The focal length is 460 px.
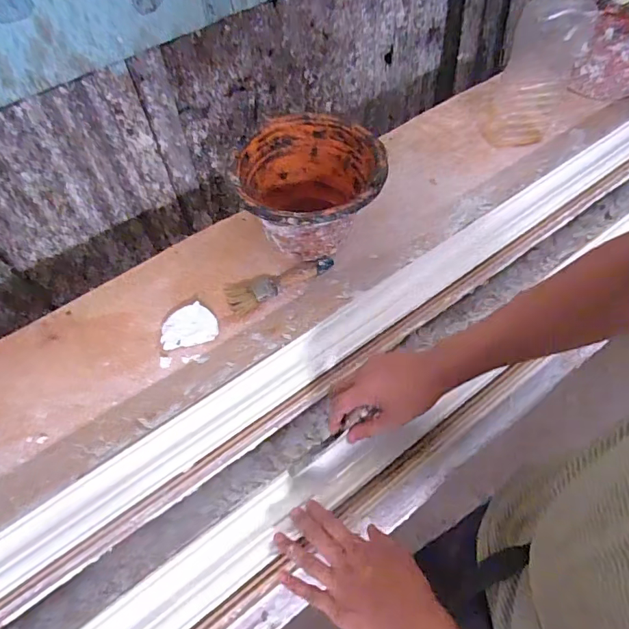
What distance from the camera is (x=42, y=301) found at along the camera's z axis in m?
1.33

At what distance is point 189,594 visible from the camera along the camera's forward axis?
0.50 meters

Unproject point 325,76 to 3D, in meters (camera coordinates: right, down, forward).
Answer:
(0.030, -0.708, 1.371)

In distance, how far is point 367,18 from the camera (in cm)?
138.1

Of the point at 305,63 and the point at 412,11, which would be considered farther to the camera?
the point at 412,11

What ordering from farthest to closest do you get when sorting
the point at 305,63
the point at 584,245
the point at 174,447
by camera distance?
the point at 305,63 > the point at 584,245 > the point at 174,447

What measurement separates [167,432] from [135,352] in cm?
19.5

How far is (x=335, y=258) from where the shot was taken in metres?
0.83

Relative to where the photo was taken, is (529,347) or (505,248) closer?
(529,347)

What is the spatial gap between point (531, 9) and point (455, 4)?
863 mm

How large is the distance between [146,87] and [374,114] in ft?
2.79

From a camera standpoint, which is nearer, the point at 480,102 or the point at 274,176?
the point at 274,176

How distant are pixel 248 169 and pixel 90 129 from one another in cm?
52.3

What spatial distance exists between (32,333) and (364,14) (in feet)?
4.14

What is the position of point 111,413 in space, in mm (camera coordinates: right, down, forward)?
(-304, 148, 681)

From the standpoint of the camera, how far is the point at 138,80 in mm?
1037

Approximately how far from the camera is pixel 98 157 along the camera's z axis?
1138 millimetres

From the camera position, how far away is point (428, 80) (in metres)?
1.67

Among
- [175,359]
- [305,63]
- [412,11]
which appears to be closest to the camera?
[175,359]

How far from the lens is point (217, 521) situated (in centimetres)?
54.4

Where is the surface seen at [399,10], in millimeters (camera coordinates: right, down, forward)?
(263, -951, 1454)

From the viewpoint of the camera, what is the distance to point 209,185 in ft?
4.58

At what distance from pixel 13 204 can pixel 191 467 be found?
2.939ft
